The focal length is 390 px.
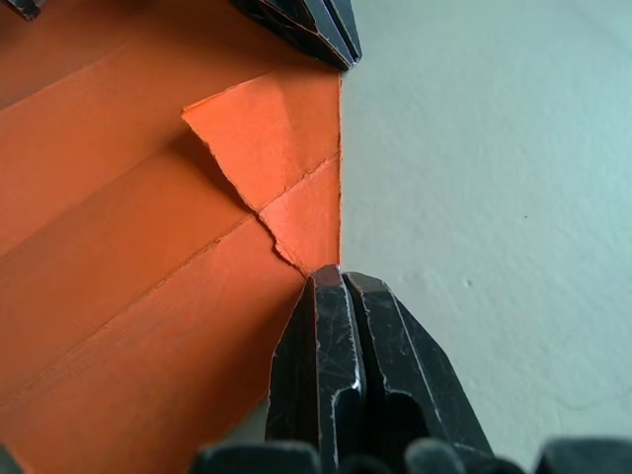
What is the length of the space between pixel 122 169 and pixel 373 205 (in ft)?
0.256

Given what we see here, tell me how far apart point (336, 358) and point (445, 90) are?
0.108 m

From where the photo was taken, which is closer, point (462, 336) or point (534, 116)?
point (462, 336)

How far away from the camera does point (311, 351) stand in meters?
0.064

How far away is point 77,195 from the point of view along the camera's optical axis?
11.6 cm

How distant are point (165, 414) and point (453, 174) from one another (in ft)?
0.341

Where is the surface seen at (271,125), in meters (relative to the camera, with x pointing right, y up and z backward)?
(-0.014, 0.034, -0.122)

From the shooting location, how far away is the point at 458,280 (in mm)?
107

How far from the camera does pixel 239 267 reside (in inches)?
4.13

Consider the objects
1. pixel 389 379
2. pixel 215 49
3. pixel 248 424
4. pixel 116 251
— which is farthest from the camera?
pixel 215 49

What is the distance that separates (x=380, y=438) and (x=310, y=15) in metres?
0.114

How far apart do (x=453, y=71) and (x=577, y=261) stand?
0.075 meters

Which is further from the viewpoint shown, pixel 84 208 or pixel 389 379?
pixel 84 208

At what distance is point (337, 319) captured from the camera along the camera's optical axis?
70 mm

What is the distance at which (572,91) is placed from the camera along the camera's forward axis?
0.131 m

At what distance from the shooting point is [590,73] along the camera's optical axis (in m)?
0.133

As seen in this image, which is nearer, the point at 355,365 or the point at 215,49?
the point at 355,365

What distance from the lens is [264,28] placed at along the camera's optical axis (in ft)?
0.427

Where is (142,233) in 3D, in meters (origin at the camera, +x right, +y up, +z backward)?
(-0.050, 0.000, -0.110)

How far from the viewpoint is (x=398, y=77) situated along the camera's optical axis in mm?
135

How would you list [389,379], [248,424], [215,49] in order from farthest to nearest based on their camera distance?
1. [215,49]
2. [248,424]
3. [389,379]

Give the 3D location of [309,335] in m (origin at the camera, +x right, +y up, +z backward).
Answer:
(-0.001, -0.018, -0.067)

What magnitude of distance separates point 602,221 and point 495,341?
0.164 ft
